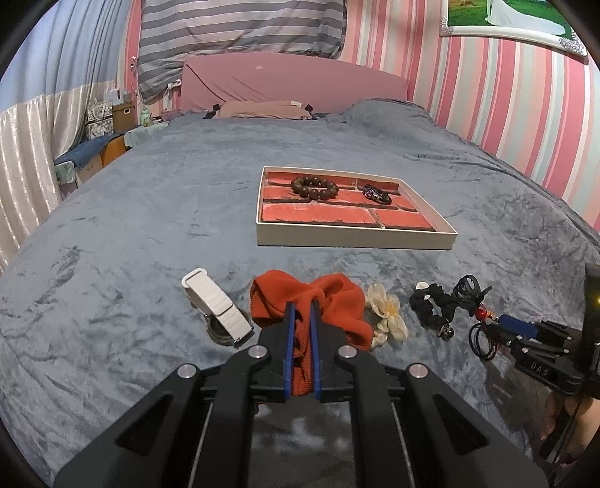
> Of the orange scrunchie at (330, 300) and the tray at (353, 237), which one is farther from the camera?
The tray
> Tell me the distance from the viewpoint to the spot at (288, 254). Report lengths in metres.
0.297 metres
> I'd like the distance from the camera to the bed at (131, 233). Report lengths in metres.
0.297 metres
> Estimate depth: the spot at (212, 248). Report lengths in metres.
0.293 metres
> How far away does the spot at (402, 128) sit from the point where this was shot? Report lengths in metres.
1.043 metres
